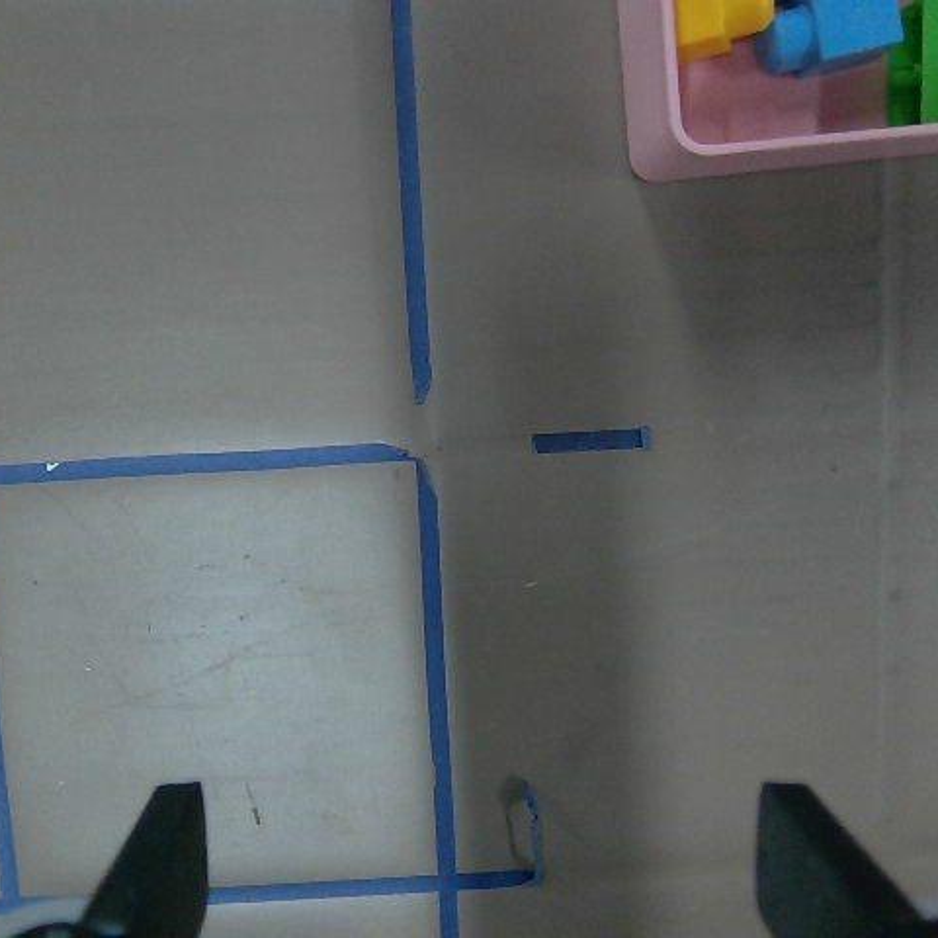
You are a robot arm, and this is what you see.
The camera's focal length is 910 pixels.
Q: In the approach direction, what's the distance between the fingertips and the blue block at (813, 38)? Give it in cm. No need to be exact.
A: 28 cm
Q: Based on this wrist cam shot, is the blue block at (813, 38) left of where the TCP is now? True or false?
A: false
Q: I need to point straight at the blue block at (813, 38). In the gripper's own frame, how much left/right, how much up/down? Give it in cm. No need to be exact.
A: right by 17 cm, up by 23 cm
